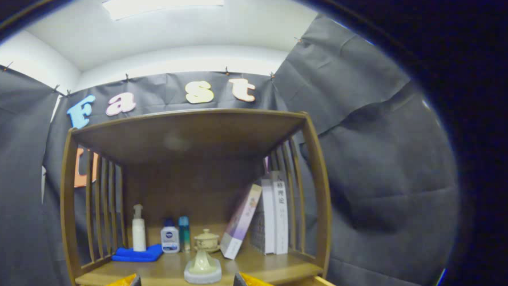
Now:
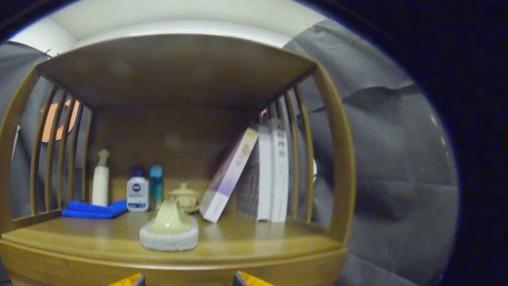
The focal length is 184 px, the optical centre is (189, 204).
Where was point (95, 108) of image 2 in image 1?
[124, 164]
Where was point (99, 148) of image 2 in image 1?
[133, 201]
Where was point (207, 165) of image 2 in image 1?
[224, 211]
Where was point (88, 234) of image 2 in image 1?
[145, 275]
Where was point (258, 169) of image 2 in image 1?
[264, 215]
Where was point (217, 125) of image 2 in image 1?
[229, 175]
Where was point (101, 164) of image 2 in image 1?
[137, 216]
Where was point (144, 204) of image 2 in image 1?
[176, 247]
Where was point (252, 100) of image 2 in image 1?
[256, 150]
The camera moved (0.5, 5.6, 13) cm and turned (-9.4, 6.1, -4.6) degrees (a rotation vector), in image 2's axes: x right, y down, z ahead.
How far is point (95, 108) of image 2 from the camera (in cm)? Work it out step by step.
Same point in image 1: (124, 164)
Lens distortion: too large to triangulate
Depth by eye: about 44.1 cm
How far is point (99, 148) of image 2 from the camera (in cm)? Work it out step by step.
Same point in image 1: (133, 201)
Lens distortion: too large to triangulate
Depth by eye: about 49.3 cm
